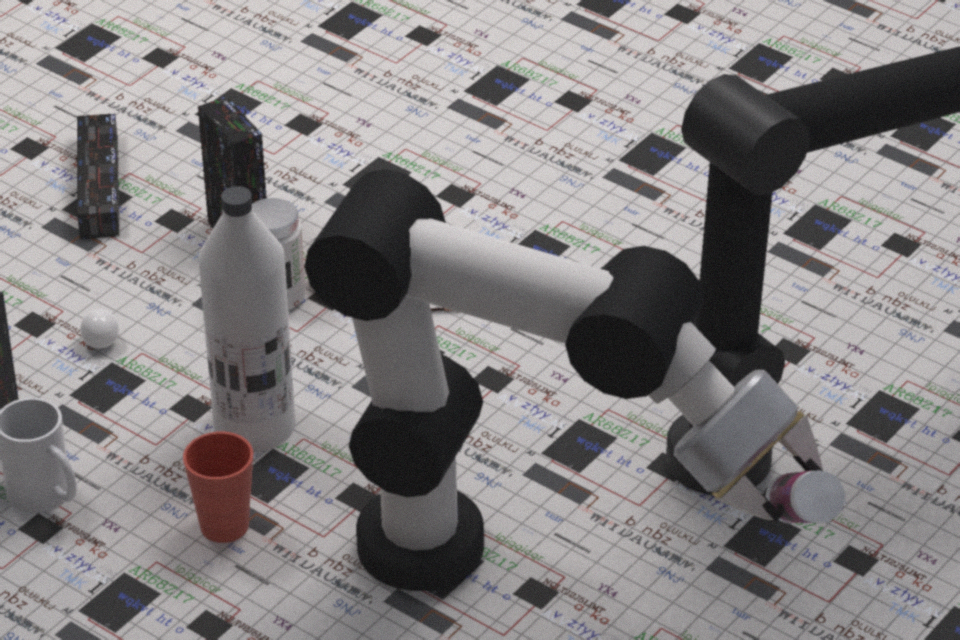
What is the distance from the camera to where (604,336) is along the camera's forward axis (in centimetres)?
283.3

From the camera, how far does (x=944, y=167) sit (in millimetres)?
3622

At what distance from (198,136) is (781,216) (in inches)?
27.86

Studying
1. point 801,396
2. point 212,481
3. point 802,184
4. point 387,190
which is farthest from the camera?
point 802,184

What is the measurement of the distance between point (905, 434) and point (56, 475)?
89.8 cm

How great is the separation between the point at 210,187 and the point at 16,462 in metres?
0.50

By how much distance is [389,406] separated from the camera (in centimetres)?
297.6

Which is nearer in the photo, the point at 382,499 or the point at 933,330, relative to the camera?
the point at 382,499

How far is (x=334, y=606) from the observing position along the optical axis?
3081mm

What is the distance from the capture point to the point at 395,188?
288.8 cm

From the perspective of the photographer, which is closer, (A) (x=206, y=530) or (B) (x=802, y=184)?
(A) (x=206, y=530)

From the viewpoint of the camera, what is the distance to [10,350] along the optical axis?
127.78 inches

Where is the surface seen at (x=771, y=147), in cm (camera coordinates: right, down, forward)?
(27.8, -16.5, 292.6)

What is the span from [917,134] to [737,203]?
2.469 feet

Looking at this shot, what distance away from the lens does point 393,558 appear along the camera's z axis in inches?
121.36

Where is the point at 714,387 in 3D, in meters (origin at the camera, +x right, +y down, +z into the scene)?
(0.219, 0.063, 2.864)

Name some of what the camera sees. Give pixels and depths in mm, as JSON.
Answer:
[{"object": "bottle", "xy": [806, 496], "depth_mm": 2819}]

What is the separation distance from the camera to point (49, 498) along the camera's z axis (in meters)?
3.18
